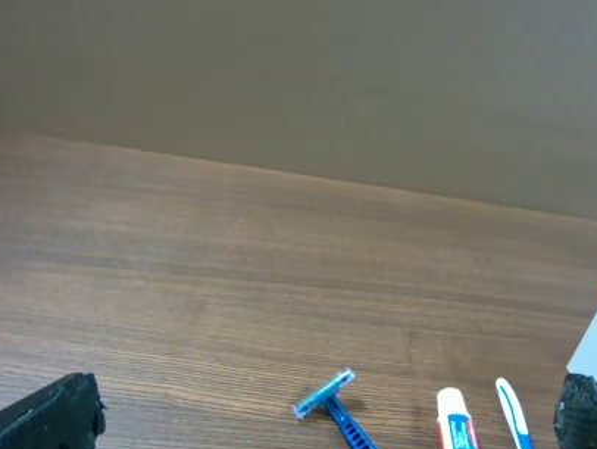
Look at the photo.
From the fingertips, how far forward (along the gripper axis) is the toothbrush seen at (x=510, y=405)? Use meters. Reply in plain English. To be level with the toothbrush seen at (x=510, y=405), the gripper must still advance 0.162 meters.
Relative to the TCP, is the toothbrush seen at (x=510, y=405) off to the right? yep
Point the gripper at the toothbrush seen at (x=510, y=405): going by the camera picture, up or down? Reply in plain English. To point straight at the toothbrush seen at (x=510, y=405), the robot's hand shifts in its camera picture down.
